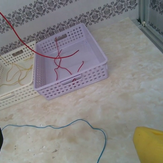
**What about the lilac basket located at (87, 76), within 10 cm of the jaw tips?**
Nope

